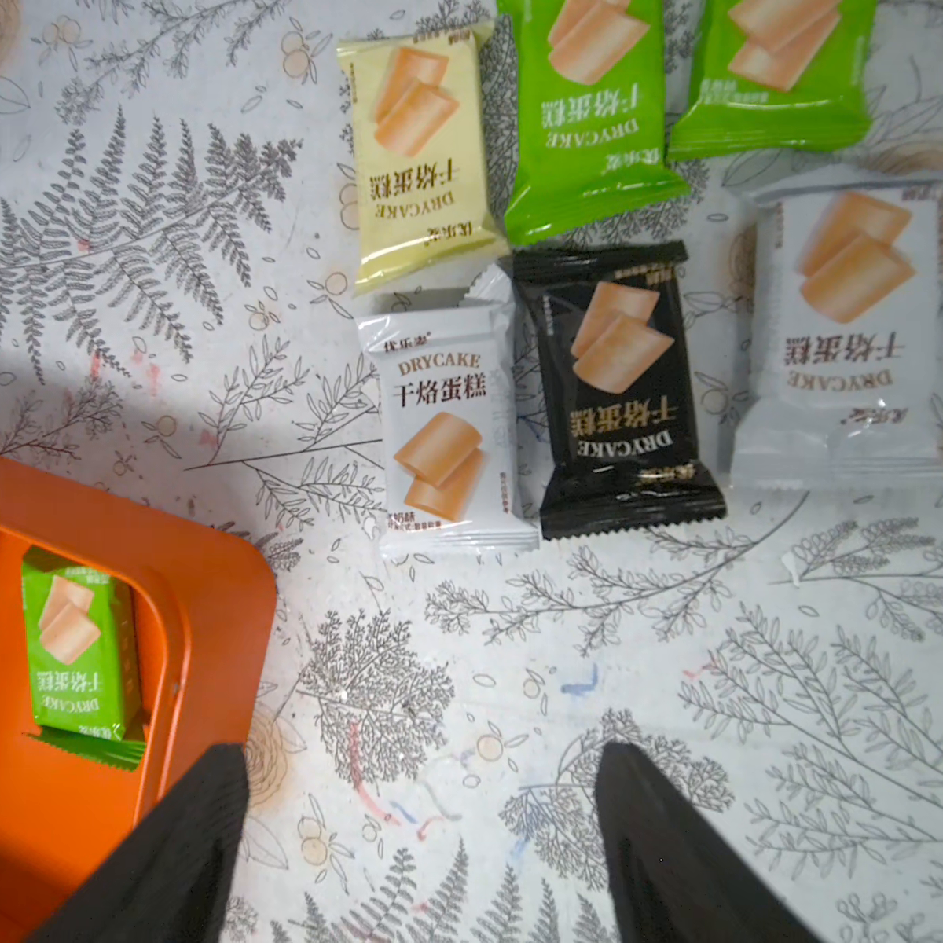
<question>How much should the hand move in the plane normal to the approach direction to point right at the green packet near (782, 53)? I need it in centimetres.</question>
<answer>right by 10.3 centimetres, up by 12.1 centimetres</answer>
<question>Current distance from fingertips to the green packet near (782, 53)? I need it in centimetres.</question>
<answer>20.2 centimetres</answer>
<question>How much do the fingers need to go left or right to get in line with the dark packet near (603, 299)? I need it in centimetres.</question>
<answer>right by 5.5 centimetres</answer>
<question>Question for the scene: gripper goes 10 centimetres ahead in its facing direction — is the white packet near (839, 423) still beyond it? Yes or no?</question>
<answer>no</answer>
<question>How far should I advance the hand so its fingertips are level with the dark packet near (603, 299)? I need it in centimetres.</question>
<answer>10.7 centimetres</answer>
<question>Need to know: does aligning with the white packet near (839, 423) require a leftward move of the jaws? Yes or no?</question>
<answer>no</answer>
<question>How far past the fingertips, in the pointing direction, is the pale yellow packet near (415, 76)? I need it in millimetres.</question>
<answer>148 millimetres</answer>
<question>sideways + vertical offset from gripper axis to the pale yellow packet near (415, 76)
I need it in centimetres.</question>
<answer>left by 0.4 centimetres, up by 11.9 centimetres</answer>
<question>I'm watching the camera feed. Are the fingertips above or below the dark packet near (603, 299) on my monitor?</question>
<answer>below</answer>
